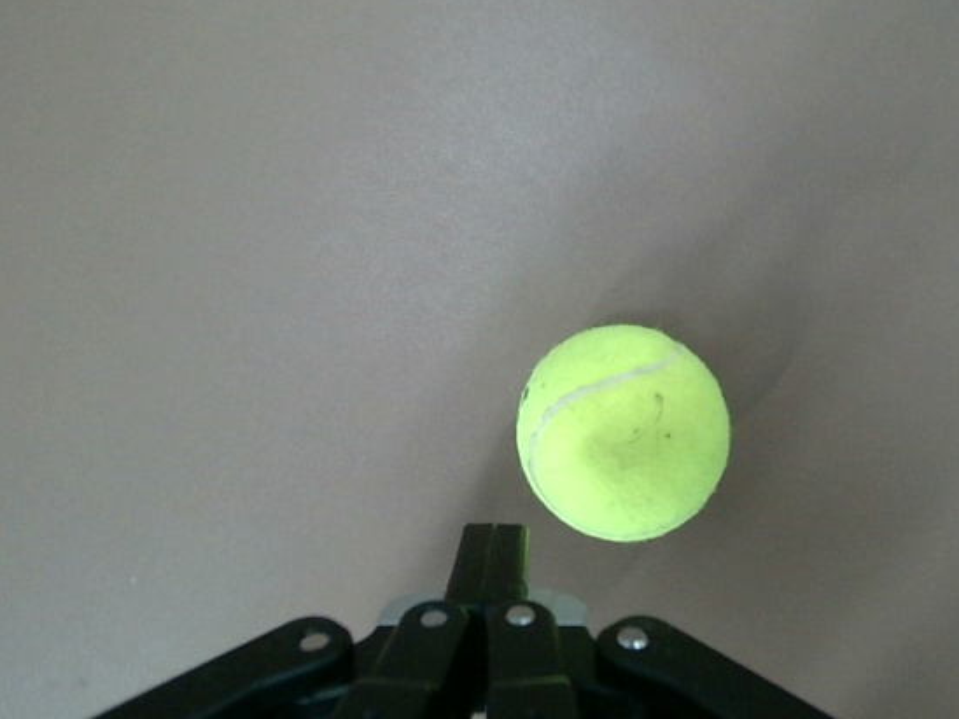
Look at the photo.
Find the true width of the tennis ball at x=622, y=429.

0.065 m

